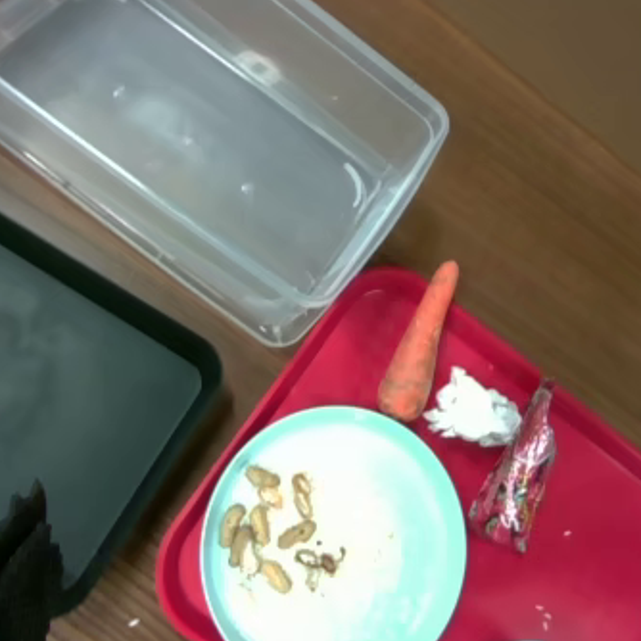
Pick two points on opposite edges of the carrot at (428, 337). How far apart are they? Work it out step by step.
Actual size ≈ 12.4 cm
Edges: (394, 415), (458, 271)
Size in the image = √((458 - 394)² + (415 - 271)²) = 158 px
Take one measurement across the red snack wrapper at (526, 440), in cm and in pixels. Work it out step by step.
Actual size ≈ 13.2 cm
Edges: (493, 540), (547, 380)
Size in the image = √((547 - 493)² + (540 - 380)²) = 169 px
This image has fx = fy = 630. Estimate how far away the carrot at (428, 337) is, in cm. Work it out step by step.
Depth = focal length · actual size / size in the image = 630 · 12.4 / 158 = 49.4 cm
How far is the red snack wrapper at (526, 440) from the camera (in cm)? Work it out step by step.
Depth = focal length · actual size / size in the image = 630 · 13.2 / 169 = 49.2 cm
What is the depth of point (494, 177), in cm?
57.1
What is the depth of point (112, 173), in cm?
37.0
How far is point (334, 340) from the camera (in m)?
0.478
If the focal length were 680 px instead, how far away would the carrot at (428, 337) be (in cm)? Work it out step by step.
Depth = focal length · actual size / size in the image = 680 · 12.4 / 158 = 53.4 cm
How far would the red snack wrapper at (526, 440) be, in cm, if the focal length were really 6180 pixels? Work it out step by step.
Depth = focal length · actual size / size in the image = 6180 · 13.2 / 169 = 482.7 cm
